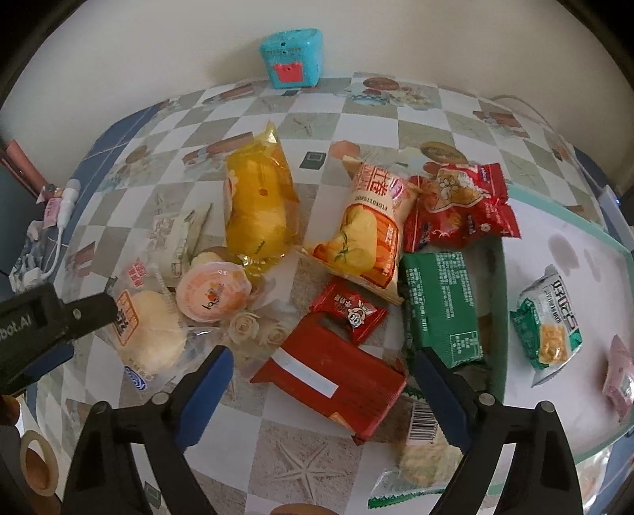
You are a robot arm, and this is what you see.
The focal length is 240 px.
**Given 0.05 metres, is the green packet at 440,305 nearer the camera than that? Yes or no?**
No.

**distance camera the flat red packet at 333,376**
0.116 metres.

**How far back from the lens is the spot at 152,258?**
0.162 metres.

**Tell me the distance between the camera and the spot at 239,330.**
0.155 metres.

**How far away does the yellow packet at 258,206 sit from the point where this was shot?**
0.139 metres.

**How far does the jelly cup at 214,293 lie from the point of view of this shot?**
0.141 metres.

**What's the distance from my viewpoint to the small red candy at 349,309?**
0.139 metres.

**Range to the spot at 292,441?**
0.126 metres.

